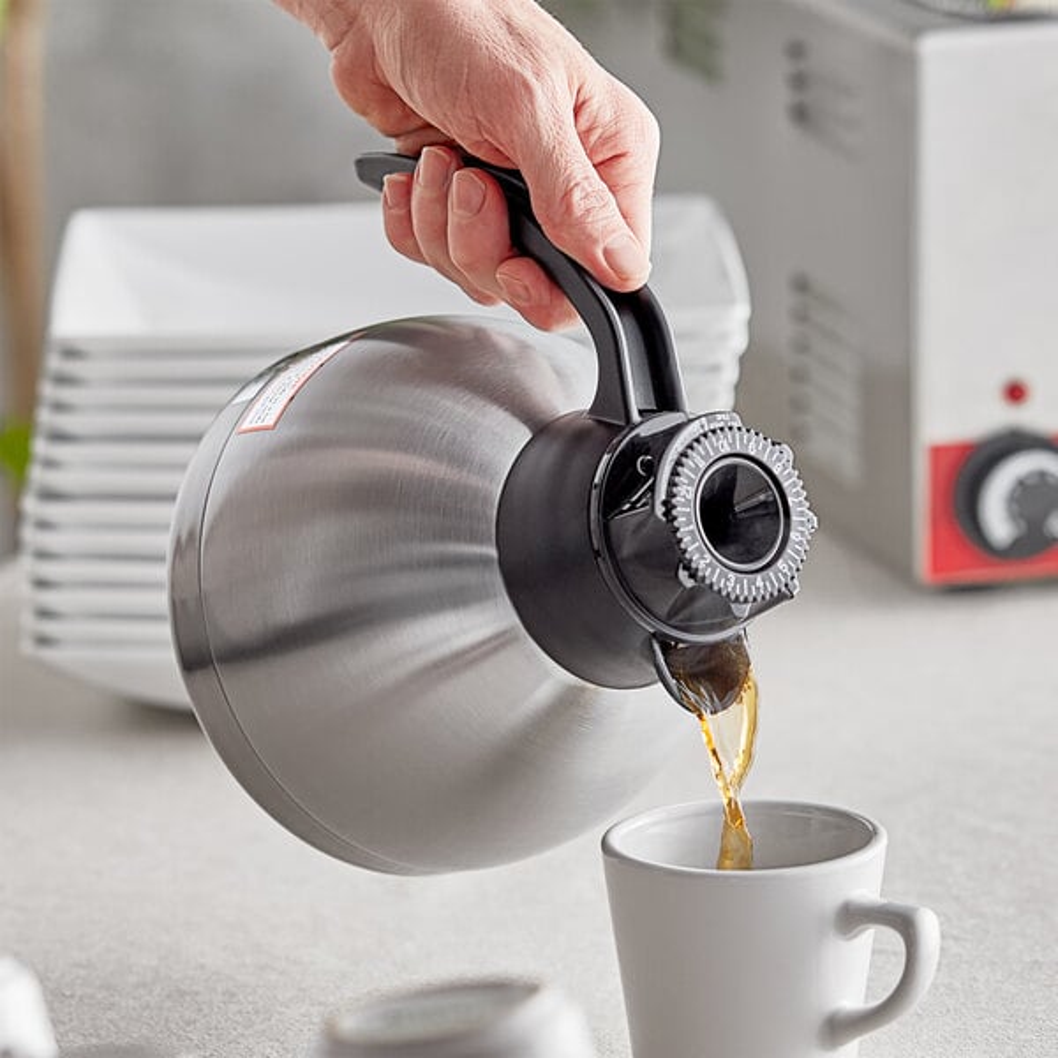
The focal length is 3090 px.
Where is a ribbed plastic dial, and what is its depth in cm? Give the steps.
Position in the image: (773, 491)
Edges: (716, 427), (764, 602)
Span in pixels = √((764 − 716)² + (602 − 427)²) = 181 px
Real span ≈ 5.1 cm
Distance from the camera = focal length × real span ÷ span in pixels = 3090 × 5.1 ÷ 181 = 87.1 cm
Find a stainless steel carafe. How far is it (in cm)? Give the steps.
Position in the image: (466, 573)
Edges: (228, 759), (683, 404)
Span in pixels = √((683 − 228)² + (759 − 404)²) = 577 px
Real span ≈ 17.5 cm
Distance from the camera = focal length × real span ÷ span in pixels = 3090 × 17.5 ÷ 577 = 93.7 cm
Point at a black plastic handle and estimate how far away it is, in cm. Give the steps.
Position in the image: (600, 307)
Edges: (381, 152), (685, 406)
Span in pixels = √((685 − 381)² + (406 − 152)²) = 396 px
Real span ≈ 12.2 cm
Distance from the camera = focal length × real span ÷ span in pixels = 3090 × 12.2 ÷ 396 = 95.2 cm
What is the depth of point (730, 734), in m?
0.926
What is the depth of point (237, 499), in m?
0.968
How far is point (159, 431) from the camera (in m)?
1.294
